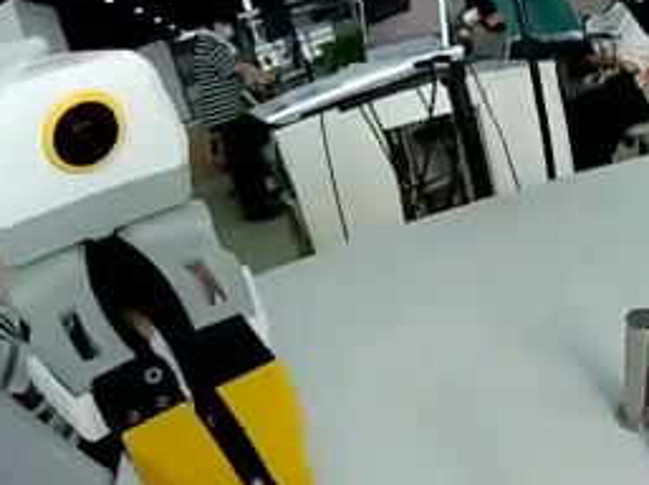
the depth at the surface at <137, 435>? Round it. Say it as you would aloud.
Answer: twelve centimetres
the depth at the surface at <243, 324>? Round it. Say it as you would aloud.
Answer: sixteen centimetres
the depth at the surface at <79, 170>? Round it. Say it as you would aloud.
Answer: sixteen centimetres
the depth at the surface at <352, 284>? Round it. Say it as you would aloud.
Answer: fifty-one centimetres
